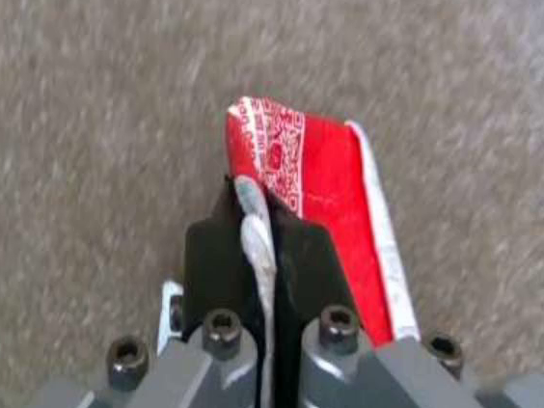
Does the gap between the lens and the wrapper at pixel (316, 176) exceed 30 centimetres?
A. Yes B. No

B

Depth to point (97, 152), please.
A. 10.3 centimetres B. 15.4 centimetres

B

Can you tell how far point (307, 239) is from the camera?
A. 11.9 centimetres B. 23.2 centimetres

A

How far away from the viewer does point (413, 37) sit?
A. 37.6 centimetres B. 19.2 centimetres C. 9.8 centimetres D. 5.0 centimetres

B

am i right that point (325, 20) is further from camera than point (364, 384)
A. No B. Yes

B

Is point (415, 312) more than 8.3 centimetres from where the picture was taken?
A. No B. Yes

B

Give an estimate of the distance between point (97, 152) and the wrapper at pixel (316, 176).
A. 30.5 centimetres B. 19.0 centimetres C. 7.4 centimetres D. 11.8 centimetres

C

